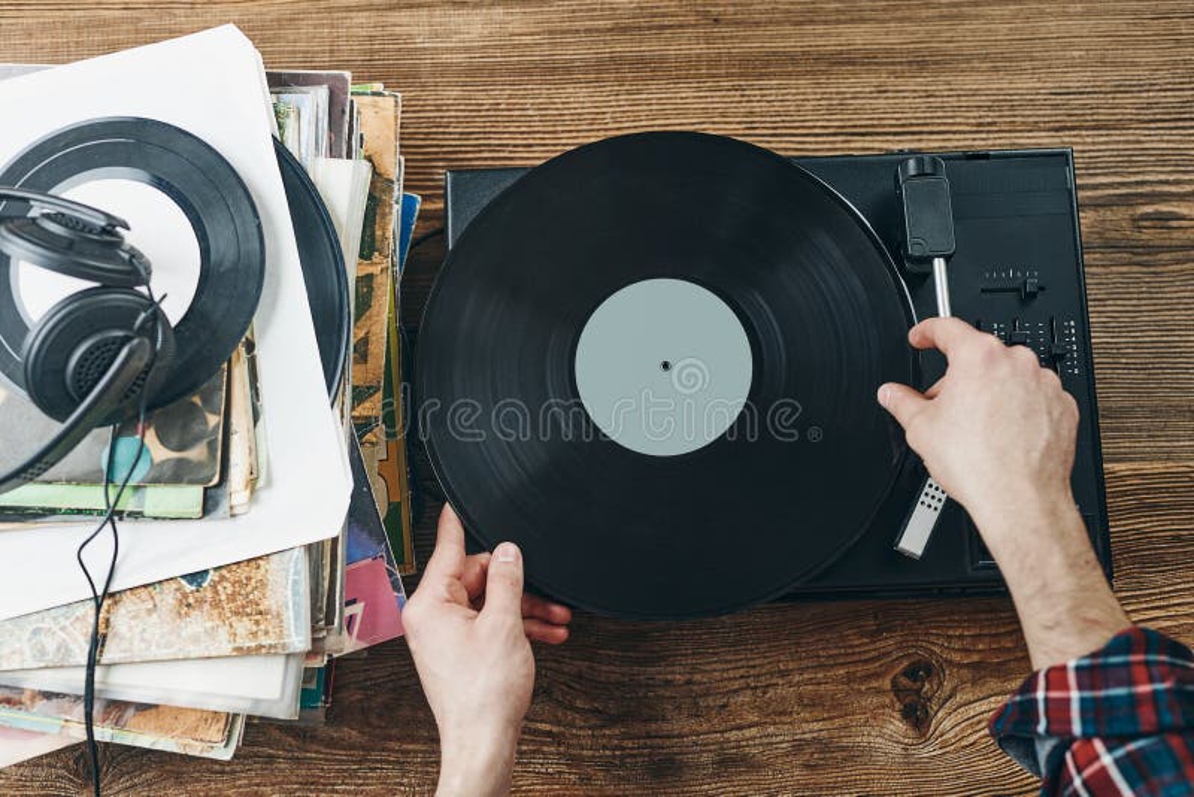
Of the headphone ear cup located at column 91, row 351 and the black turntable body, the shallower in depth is the headphone ear cup.
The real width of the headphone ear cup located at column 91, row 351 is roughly 0.08 meters.
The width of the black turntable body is 0.42 meters.
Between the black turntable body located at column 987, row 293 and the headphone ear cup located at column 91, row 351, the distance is 0.53 meters.
